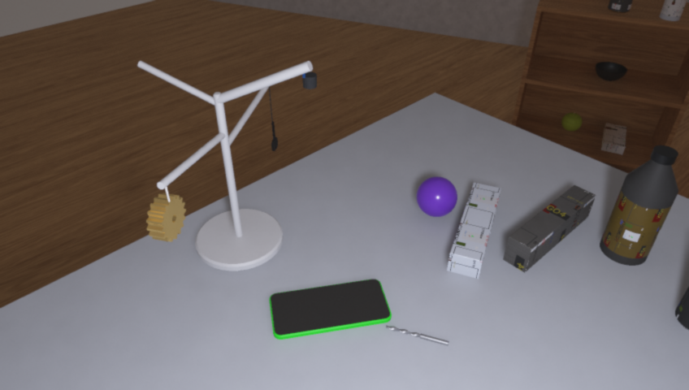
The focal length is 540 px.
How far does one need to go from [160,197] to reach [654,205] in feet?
2.13

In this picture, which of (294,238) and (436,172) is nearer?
(294,238)

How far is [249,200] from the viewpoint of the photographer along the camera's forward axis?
0.93 meters

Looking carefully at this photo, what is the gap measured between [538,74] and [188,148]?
173.7 cm

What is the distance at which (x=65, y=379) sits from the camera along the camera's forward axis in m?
0.65

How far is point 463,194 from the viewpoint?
94.1 centimetres

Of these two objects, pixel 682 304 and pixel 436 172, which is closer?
pixel 682 304

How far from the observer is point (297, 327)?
0.70 meters

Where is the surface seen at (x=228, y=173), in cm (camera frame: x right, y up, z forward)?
(-16.3, 3.0, 75.6)

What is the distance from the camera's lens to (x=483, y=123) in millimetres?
1142

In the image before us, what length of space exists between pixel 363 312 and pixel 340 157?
392 mm

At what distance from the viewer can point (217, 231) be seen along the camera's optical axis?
2.752 ft

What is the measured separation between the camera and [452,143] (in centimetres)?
107.6

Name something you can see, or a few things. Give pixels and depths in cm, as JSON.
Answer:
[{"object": "bottle", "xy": [641, 209], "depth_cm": 74.4}, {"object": "ball", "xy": [436, 197], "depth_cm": 84.8}, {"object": "box", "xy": [474, 231], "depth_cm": 80.9}]

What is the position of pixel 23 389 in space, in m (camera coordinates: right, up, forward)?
(-0.380, -0.230, 0.634)

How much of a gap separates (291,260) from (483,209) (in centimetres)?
31.4

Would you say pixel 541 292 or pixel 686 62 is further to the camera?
pixel 686 62

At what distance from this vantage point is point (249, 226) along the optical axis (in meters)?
0.85
